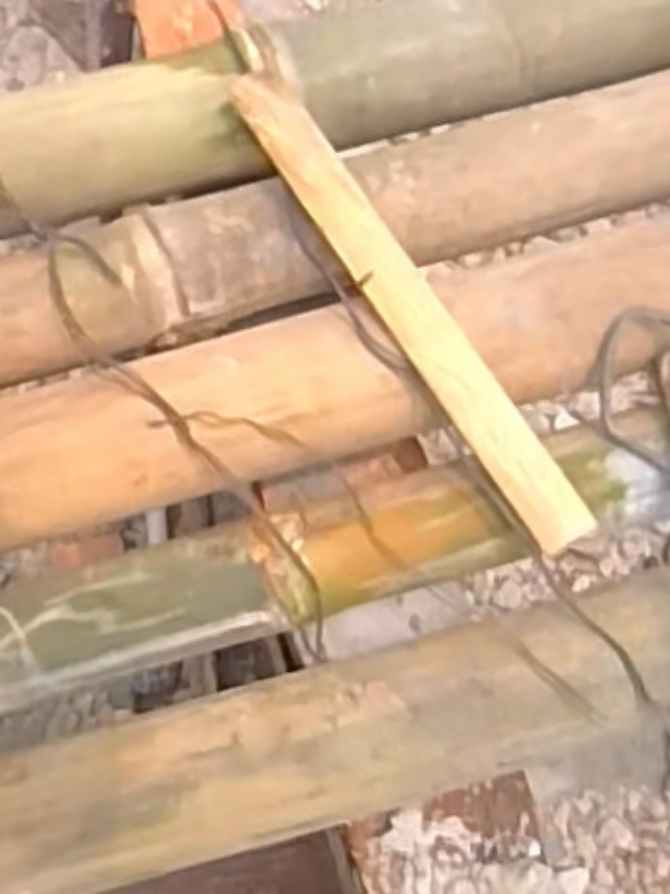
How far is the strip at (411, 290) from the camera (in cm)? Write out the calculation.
Endpoints: (242, 76), (574, 543)
Real size ≈ 23.6 cm
Size in pixels = sqrt((574 - 242)^2 + (543 - 76)^2) = 573 px
Focal length ≈ 1140 px
Depth = focal length * real size / size in pixels = 1140 * 23.6 / 573 = 47.0 cm
